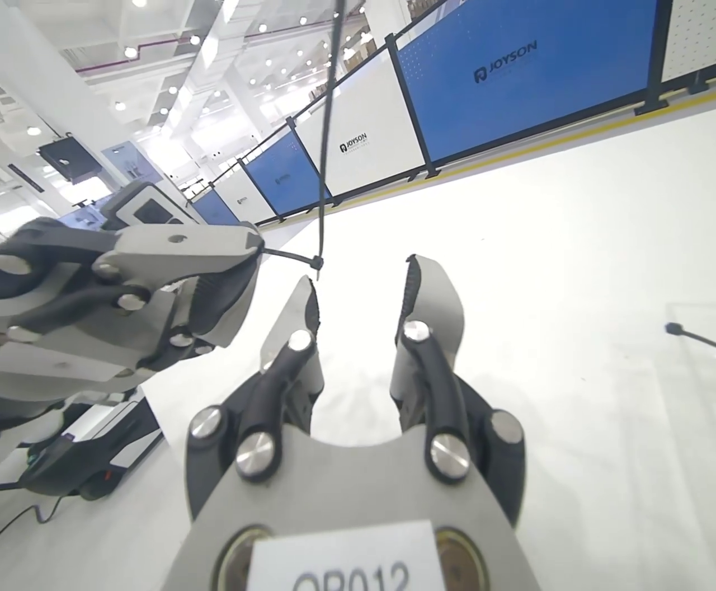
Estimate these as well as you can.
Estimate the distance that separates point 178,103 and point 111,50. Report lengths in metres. Around 1.27 m, point to point.
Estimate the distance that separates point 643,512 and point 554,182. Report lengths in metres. Around 0.35 m, point to point.
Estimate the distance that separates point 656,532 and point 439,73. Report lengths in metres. Around 2.55 m, point to point.
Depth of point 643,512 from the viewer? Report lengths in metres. Point 643,512 sits about 0.11 m away.
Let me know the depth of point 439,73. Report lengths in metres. It's roughly 1.93 m from the lens.
